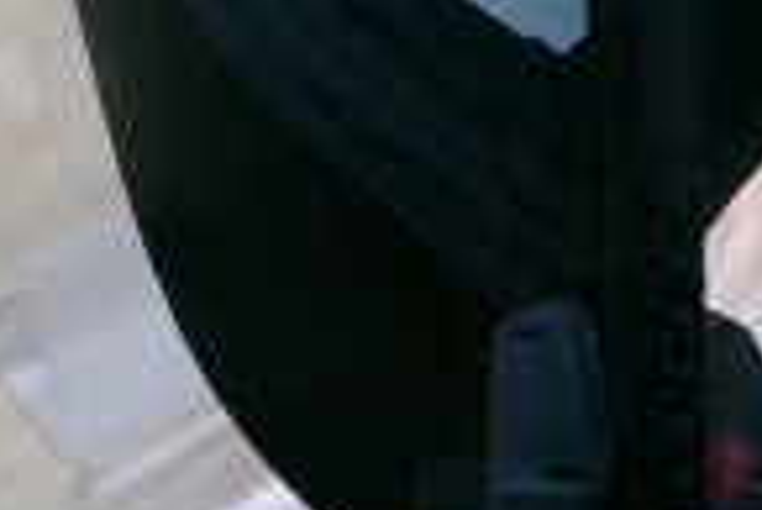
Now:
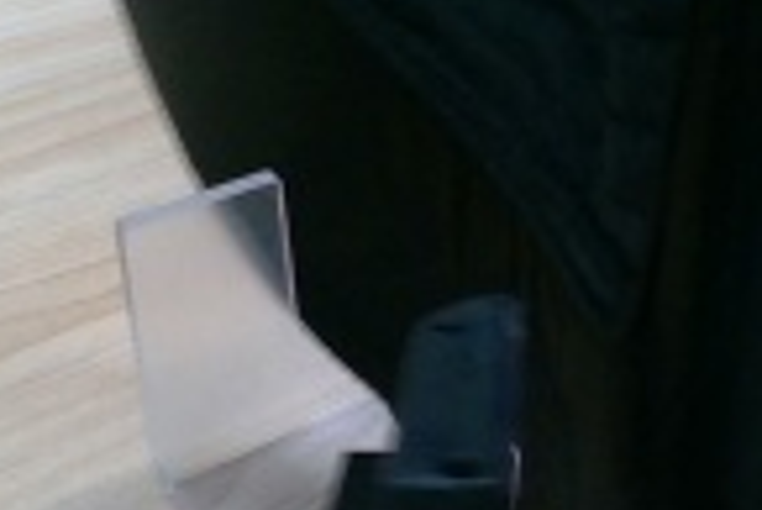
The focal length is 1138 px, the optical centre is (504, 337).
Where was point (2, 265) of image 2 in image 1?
out of view
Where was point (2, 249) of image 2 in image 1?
out of view
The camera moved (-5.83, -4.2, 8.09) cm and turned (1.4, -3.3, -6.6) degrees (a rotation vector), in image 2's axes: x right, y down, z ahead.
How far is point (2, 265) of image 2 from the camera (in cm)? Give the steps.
Same point in image 1: out of view, so can't triangulate
Depth ≈ 25.4 cm
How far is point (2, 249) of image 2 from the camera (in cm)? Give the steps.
Same point in image 1: out of view, so can't triangulate
Depth ≈ 25.7 cm
